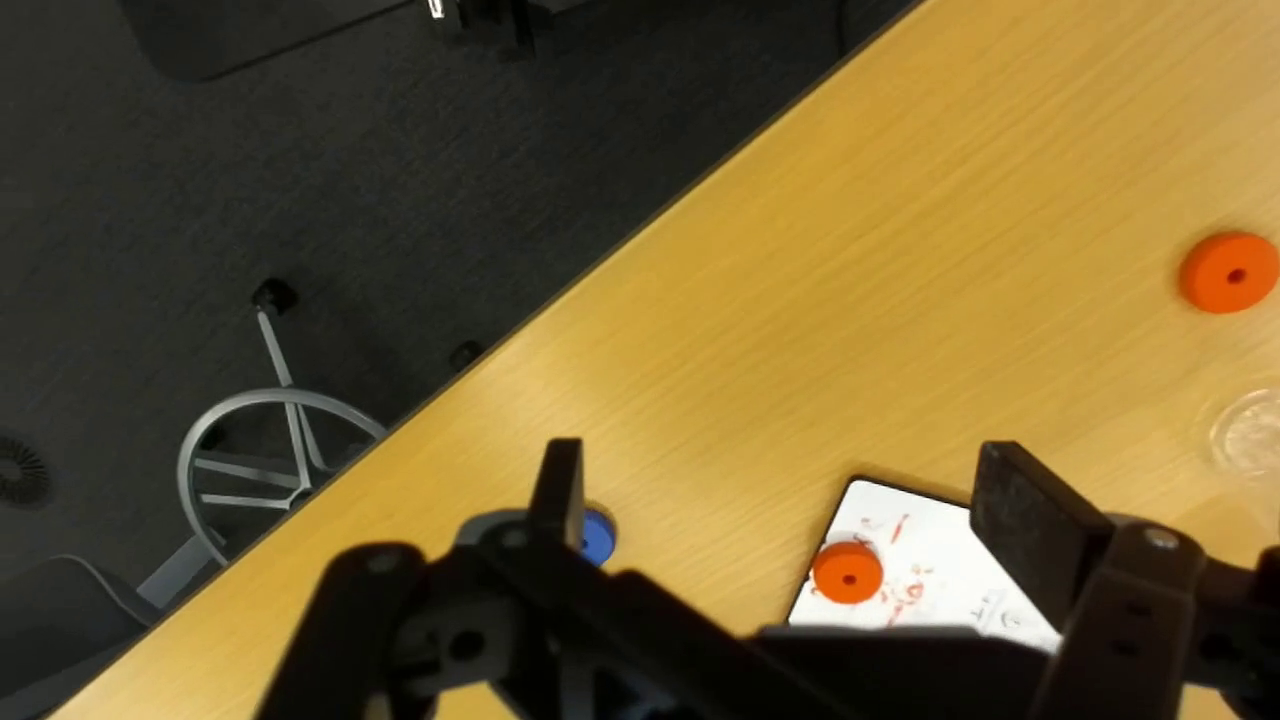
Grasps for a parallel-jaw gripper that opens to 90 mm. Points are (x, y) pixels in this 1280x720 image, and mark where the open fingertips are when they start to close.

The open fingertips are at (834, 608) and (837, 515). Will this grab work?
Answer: Yes

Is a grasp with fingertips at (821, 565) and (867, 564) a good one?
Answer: No

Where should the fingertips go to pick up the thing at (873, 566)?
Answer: [[794, 571], [898, 555]]

